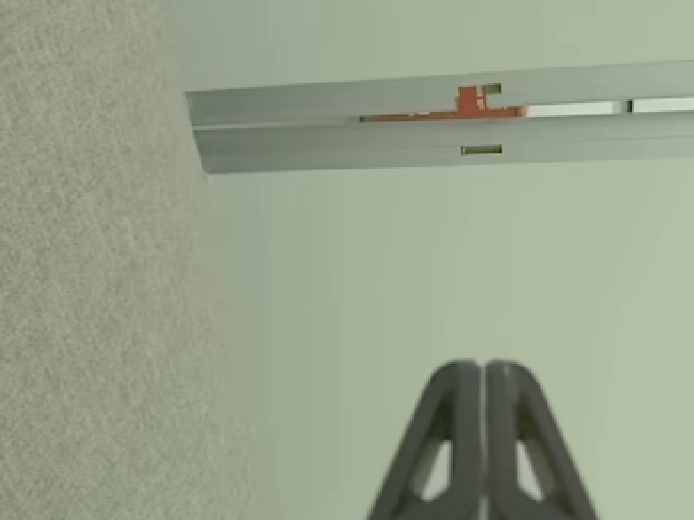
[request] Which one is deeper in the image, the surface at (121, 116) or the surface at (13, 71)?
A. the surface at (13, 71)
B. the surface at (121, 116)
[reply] B
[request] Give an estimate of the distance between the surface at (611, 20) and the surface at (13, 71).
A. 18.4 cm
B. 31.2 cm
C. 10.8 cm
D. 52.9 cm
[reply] D
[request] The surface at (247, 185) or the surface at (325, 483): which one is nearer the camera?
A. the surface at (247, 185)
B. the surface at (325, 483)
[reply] A
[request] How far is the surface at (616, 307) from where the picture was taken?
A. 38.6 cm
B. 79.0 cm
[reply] B
